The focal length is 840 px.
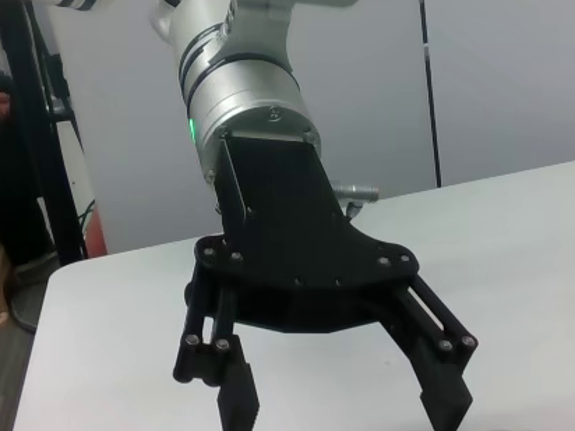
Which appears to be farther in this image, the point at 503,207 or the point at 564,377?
the point at 503,207

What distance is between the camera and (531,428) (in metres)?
0.486

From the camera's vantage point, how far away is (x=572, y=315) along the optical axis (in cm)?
59.1

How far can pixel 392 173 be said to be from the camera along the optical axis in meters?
0.933

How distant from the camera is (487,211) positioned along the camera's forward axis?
78.6 cm

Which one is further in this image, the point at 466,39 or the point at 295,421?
the point at 466,39

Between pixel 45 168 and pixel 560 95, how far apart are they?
87.4cm

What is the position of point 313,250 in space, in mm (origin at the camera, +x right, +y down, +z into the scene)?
(11, 14, 346)

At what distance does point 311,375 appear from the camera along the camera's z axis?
57.2 centimetres

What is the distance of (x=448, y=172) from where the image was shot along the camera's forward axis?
36.92 inches

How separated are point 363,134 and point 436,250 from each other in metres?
0.229

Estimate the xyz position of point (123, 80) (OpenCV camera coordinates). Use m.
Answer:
(-0.174, -0.144, 0.890)

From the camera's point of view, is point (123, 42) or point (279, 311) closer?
point (279, 311)

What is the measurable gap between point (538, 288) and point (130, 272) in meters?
0.364

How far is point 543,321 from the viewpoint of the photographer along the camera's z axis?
1.939ft

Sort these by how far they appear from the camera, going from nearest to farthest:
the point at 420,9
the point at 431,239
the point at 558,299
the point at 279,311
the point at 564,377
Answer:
1. the point at 279,311
2. the point at 564,377
3. the point at 558,299
4. the point at 431,239
5. the point at 420,9

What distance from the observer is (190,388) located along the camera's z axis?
0.584 meters

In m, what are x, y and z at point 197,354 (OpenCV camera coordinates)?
(-0.033, 0.051, 0.309)

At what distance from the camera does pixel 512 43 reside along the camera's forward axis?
88.4 centimetres

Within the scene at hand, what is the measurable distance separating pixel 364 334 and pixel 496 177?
0.317 meters

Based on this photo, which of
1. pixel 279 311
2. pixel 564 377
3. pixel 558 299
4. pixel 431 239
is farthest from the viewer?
pixel 431 239

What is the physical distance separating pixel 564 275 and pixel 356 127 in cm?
32.8

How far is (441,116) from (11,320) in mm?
2239
